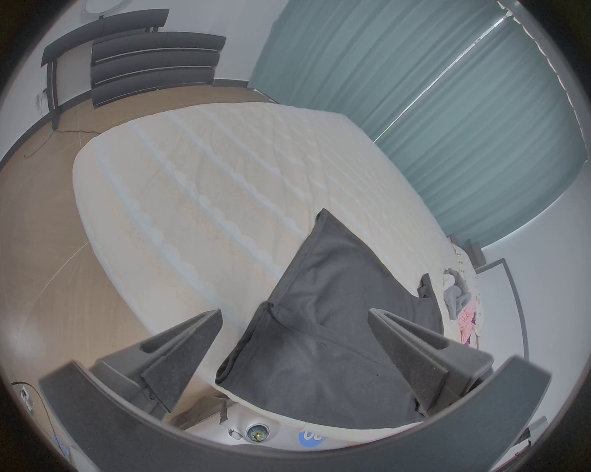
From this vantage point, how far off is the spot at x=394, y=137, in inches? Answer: 45.5
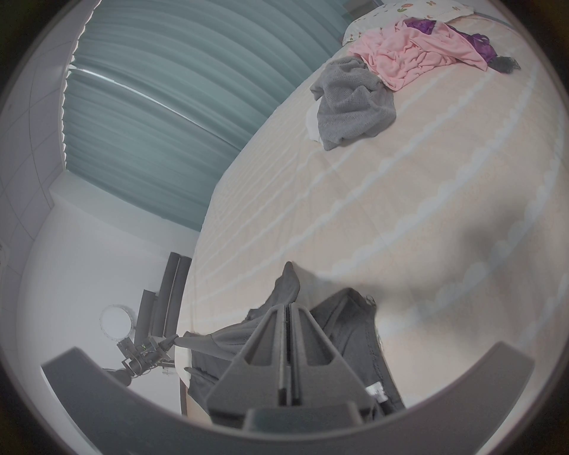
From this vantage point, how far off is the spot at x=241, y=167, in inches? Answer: 31.6
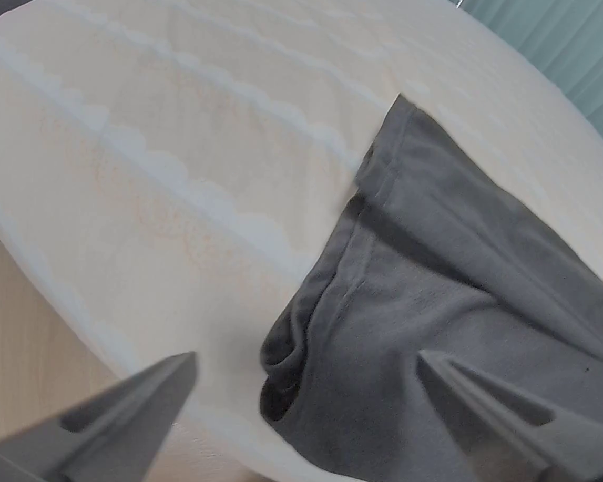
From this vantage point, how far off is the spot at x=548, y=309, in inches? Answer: 5.9
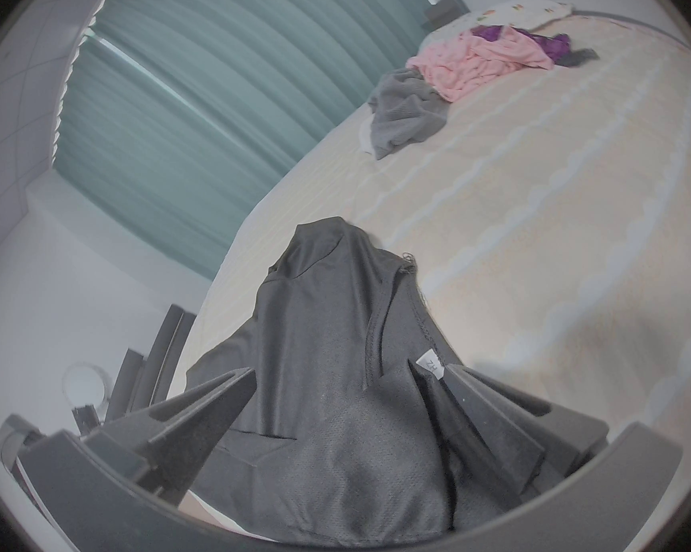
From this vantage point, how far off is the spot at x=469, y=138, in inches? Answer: 8.0
